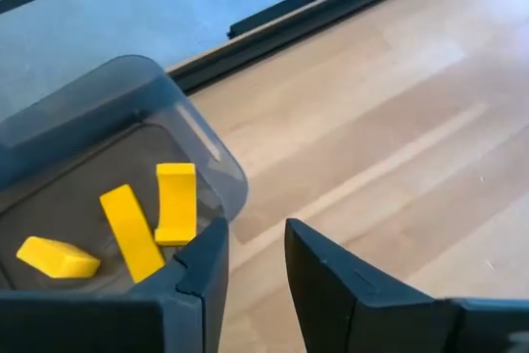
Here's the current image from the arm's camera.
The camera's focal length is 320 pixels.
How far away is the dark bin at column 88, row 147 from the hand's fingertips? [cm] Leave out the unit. 22.1
